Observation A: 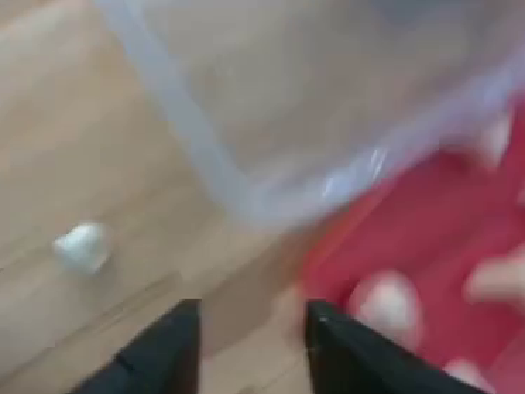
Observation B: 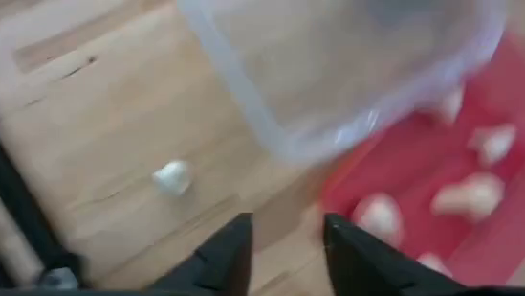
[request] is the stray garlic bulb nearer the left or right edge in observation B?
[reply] right
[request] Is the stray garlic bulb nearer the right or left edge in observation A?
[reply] right
